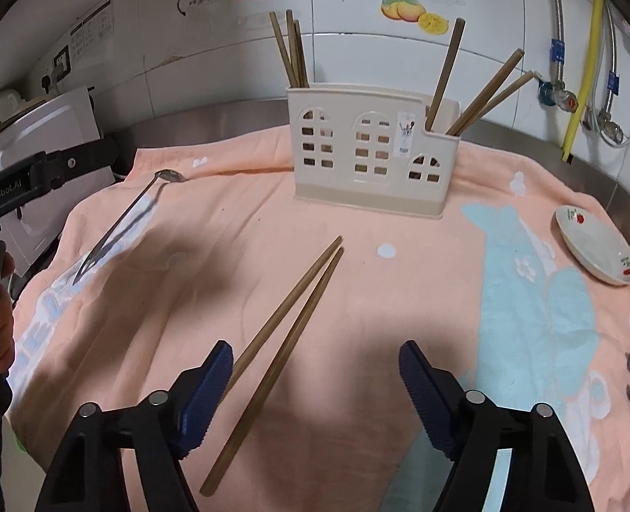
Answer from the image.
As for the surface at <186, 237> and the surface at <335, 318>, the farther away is the surface at <186, 237>.
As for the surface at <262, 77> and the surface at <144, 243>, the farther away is the surface at <262, 77>.
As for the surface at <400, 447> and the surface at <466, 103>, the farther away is the surface at <466, 103>.
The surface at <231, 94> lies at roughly 38 cm from the camera.
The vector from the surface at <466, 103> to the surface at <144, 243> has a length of 50 cm.
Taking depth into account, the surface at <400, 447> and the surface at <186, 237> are 29 cm apart.
